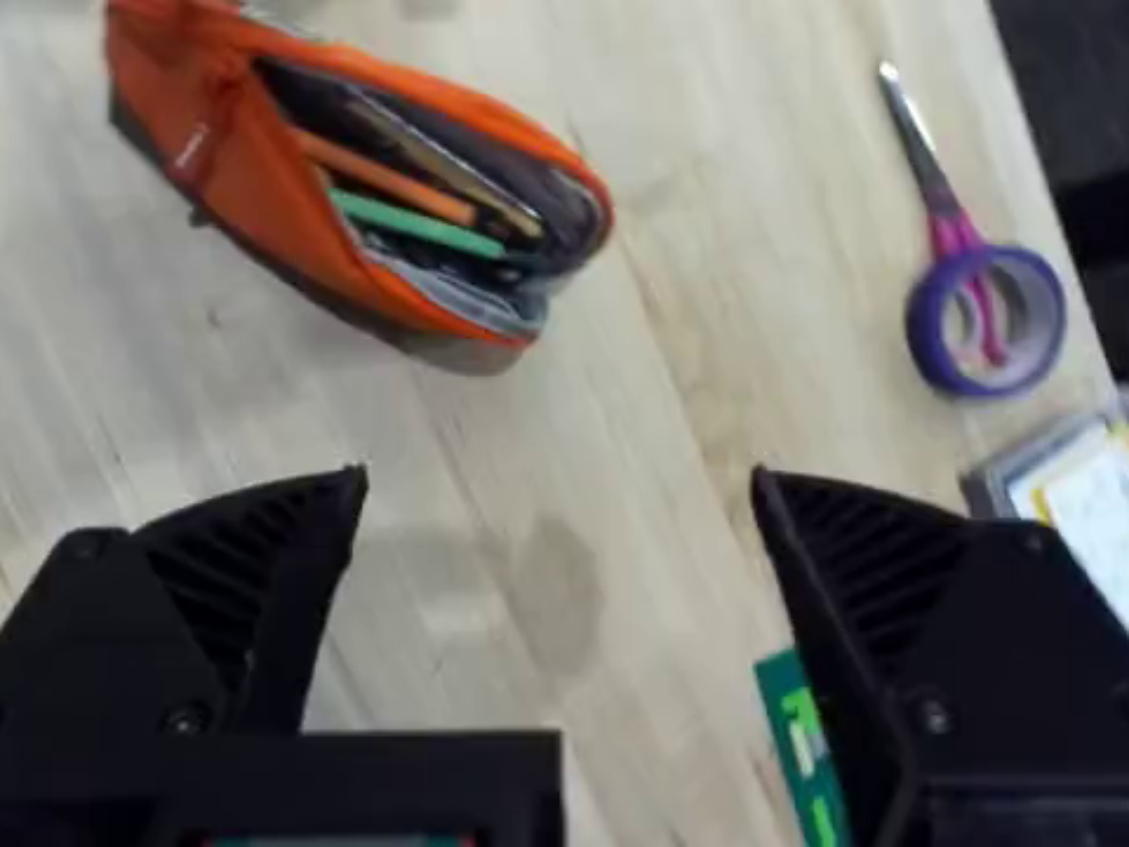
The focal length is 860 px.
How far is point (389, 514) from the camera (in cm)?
43.6
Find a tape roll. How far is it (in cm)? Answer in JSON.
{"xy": [1024, 285], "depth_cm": 54.8}
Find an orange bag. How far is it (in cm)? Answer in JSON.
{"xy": [250, 104], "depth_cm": 33.3}
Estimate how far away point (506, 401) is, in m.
0.457
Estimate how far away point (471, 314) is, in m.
0.388
